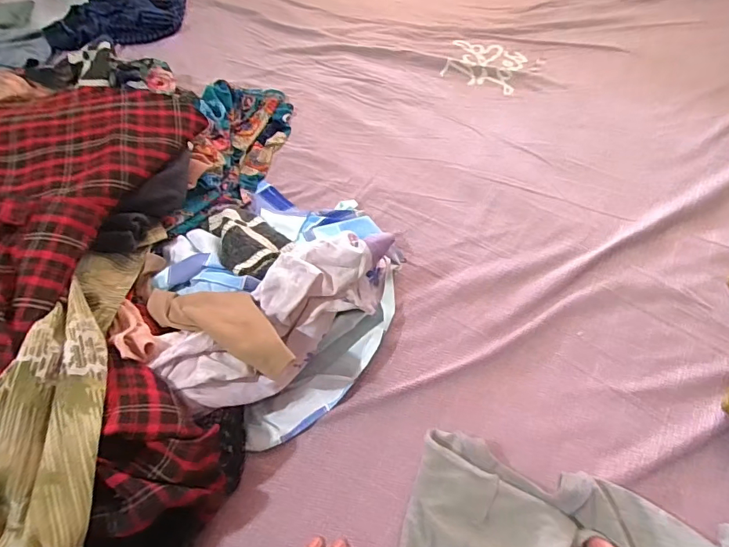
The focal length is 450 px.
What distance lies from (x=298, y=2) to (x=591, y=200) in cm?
93.3

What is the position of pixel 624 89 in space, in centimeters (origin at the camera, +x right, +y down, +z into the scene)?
(50.2, -35.7, 85.1)

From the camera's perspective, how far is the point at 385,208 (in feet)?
2.383

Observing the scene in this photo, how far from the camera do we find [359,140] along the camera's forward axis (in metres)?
0.824

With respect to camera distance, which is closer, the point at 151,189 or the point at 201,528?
the point at 201,528

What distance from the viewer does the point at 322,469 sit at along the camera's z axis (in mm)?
515

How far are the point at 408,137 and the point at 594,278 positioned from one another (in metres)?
0.403

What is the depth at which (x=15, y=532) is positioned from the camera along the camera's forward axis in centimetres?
38.3

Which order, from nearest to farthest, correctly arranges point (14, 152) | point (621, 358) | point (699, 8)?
1. point (621, 358)
2. point (14, 152)
3. point (699, 8)

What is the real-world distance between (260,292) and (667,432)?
488mm

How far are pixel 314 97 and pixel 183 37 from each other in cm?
47.1

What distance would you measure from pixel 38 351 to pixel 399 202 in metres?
0.508

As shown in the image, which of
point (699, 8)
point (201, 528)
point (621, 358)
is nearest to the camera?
point (201, 528)

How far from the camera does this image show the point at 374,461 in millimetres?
512

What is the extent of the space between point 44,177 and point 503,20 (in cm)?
97.4

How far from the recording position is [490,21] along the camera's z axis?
1.022 metres

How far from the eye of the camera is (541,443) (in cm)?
50.6

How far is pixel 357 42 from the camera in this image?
102.5 cm

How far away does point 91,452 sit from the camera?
1.336 ft

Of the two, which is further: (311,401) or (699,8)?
(699,8)

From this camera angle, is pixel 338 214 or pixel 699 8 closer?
pixel 338 214

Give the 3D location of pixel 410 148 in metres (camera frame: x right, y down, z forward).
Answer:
(0.082, -0.225, 0.801)

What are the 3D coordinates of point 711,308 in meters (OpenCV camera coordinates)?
(0.450, 0.045, 0.575)
